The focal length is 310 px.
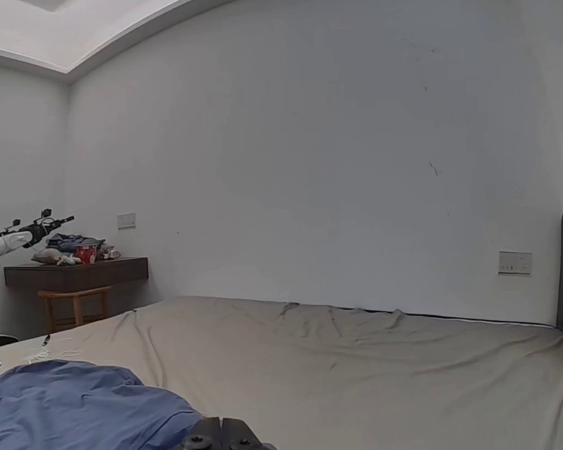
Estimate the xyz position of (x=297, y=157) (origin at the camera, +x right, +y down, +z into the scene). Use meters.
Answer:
(0.082, -0.328, 1.507)

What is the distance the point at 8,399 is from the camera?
1.251ft

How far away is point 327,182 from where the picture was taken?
1.46 m

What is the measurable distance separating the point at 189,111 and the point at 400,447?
1845mm

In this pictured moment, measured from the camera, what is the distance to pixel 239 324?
1.11 m

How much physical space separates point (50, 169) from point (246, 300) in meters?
1.93

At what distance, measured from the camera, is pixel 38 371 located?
0.51 meters

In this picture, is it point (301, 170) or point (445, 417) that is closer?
point (445, 417)

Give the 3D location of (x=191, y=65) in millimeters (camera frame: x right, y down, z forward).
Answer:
(-509, -1027, 1754)

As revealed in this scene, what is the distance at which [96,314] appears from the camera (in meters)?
1.58

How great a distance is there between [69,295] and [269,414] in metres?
1.27

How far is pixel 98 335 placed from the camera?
2.919 feet

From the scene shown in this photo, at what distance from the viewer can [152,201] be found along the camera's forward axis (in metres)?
1.80

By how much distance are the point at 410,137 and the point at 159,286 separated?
160.4 cm

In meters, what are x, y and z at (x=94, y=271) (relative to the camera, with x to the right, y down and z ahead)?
(-0.979, 0.213, 1.412)

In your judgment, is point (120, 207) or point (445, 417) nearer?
point (445, 417)

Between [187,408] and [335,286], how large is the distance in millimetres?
1066

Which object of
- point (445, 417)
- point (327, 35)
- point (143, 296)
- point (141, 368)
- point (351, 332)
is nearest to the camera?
point (445, 417)

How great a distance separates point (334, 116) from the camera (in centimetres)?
145.2

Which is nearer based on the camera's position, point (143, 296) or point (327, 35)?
point (327, 35)

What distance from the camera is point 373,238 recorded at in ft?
4.50

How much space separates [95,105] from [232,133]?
130.8cm

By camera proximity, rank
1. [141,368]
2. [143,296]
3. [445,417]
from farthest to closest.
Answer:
1. [143,296]
2. [141,368]
3. [445,417]
